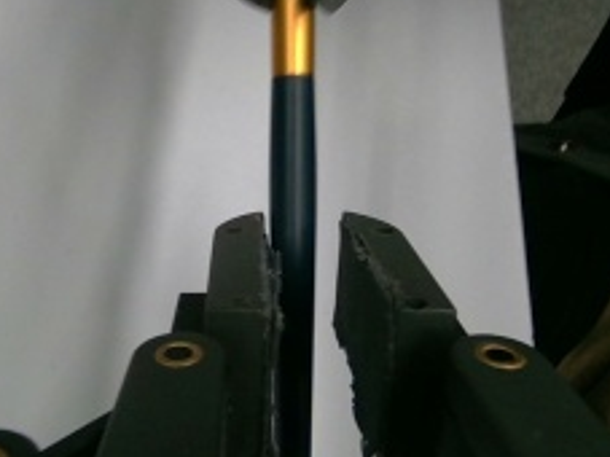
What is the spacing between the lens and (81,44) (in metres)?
0.21

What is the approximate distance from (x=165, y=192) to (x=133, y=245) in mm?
22

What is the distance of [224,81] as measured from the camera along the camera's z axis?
0.707ft

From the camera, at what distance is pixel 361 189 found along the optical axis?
21.0cm

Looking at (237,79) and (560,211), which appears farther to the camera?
(560,211)

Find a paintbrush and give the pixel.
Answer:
(294, 173)

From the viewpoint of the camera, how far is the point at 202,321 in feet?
0.26

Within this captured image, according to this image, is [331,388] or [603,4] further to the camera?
[603,4]

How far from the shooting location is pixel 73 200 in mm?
189

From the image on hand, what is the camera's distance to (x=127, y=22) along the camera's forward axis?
0.22 meters

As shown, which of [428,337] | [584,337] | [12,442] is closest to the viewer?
[12,442]

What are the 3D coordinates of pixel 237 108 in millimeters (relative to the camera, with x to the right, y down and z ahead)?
(-25, -44, 212)

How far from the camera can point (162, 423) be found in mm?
59

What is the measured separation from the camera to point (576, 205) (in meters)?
0.35

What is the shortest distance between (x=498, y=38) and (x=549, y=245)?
144 mm

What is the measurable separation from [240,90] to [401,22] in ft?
0.25

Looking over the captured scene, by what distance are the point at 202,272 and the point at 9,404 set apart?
0.07 m

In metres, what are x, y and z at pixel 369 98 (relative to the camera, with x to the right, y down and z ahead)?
(0.024, -0.049, 0.224)
